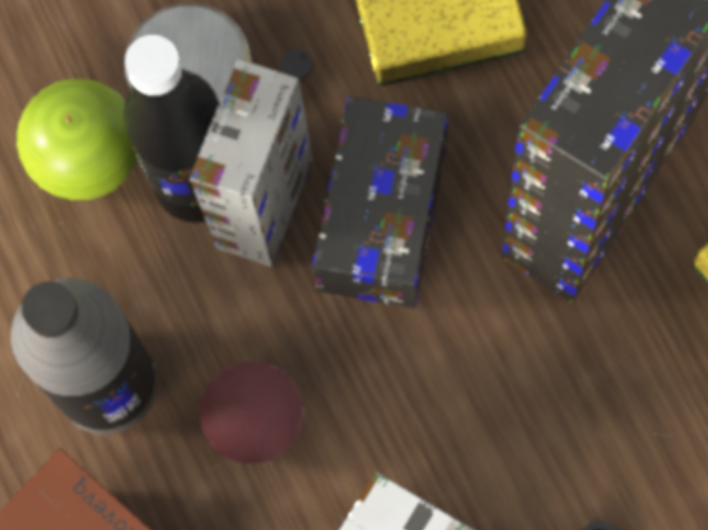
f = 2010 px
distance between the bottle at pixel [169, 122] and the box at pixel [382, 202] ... 17 centimeters
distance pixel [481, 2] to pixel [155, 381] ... 34 centimeters
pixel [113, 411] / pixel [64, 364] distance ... 11 centimeters
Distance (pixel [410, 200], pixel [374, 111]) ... 7 centimeters
